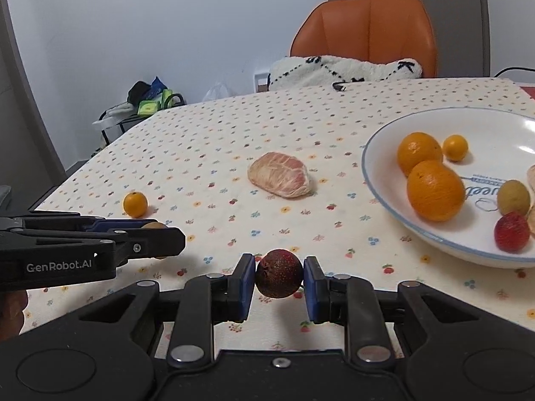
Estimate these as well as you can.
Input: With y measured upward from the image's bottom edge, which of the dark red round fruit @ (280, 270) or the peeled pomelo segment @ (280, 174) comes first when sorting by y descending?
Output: The peeled pomelo segment.
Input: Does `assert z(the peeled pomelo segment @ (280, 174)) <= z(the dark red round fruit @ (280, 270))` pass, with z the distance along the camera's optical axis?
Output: No.
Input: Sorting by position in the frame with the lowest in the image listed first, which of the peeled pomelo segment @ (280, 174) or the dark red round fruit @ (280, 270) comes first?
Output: The dark red round fruit.
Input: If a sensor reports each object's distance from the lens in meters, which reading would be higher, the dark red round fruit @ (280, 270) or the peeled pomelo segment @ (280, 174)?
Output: The peeled pomelo segment.
